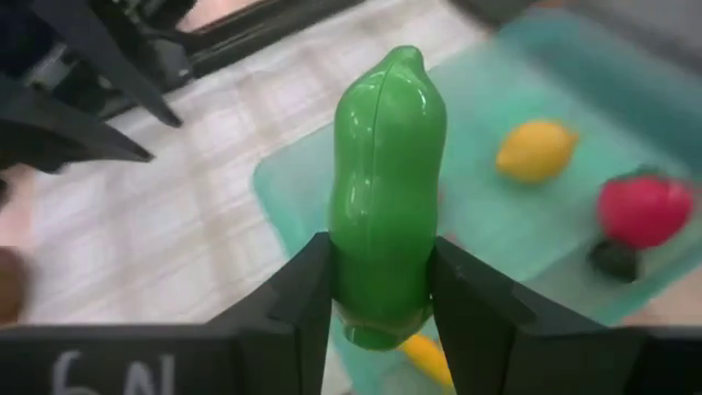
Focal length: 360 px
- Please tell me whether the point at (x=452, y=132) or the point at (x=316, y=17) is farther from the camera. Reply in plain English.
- Probably the point at (x=316, y=17).
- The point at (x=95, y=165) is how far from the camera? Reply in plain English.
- Its depth is about 370 mm.
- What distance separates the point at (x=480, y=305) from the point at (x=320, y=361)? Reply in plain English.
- The distance is about 37 mm.
